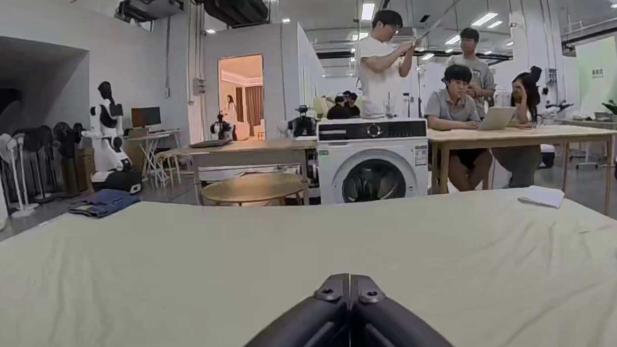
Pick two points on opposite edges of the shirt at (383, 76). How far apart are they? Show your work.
Actual size ≈ 30.7 cm
Endpoints: (358, 78), (399, 75)
Apparent size = sqrt((399 - 358)^2 + (78 - 75)^2) = 41 px
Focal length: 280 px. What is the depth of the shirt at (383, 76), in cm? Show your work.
Distance from the camera = focal length * actual size / apparent size = 280 * 30.7 / 41 = 209.7 cm
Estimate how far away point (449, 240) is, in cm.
64.1
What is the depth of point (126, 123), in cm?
423.0
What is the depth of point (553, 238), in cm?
56.7
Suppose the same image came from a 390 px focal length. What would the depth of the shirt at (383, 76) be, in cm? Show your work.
Distance from the camera = focal length * actual size / apparent size = 390 * 30.7 / 41 = 292.0 cm
